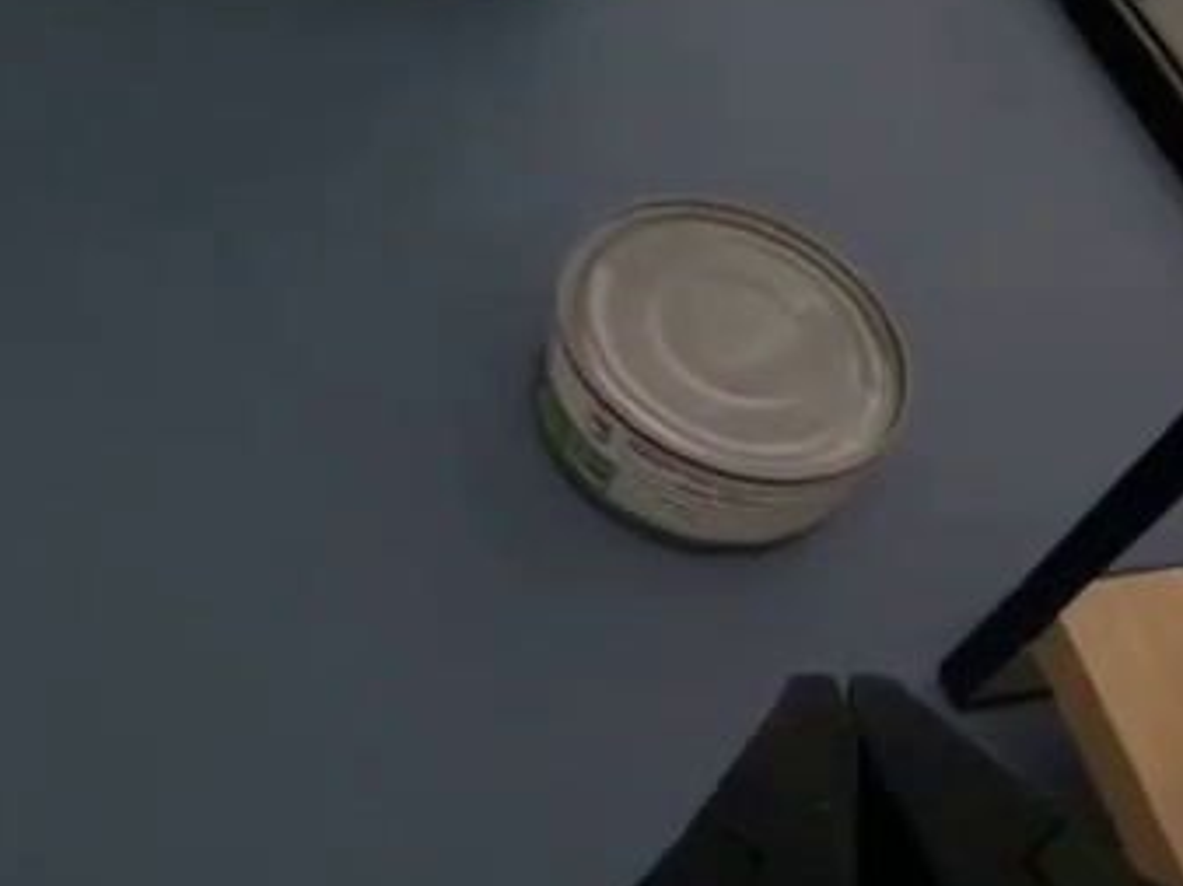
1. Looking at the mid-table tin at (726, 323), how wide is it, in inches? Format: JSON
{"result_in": 3.2}
